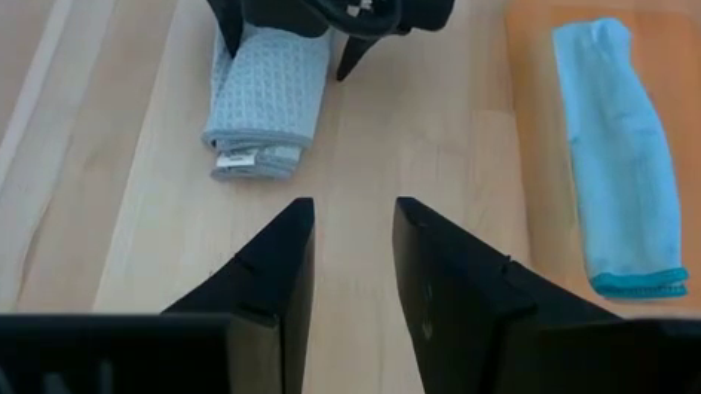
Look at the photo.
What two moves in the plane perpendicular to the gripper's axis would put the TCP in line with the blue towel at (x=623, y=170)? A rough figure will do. 8 inches to the right and 3 inches down
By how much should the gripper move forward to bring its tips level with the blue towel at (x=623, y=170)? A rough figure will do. 8 inches
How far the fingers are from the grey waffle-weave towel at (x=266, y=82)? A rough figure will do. 9 inches
